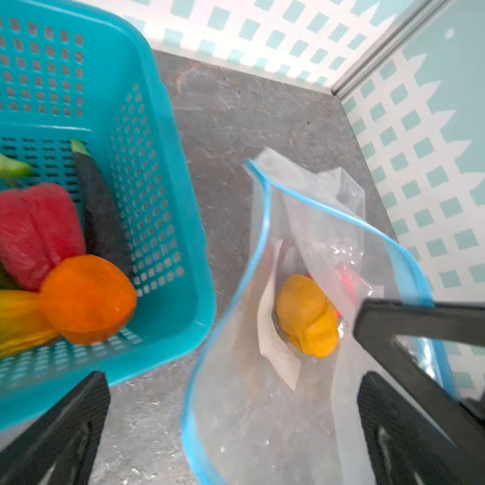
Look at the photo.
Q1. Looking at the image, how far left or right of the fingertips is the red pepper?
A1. 14cm to the left

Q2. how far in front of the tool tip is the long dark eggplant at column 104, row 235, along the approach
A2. 15cm

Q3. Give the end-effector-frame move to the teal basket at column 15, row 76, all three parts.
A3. 18cm to the left; 10cm up; 20cm forward

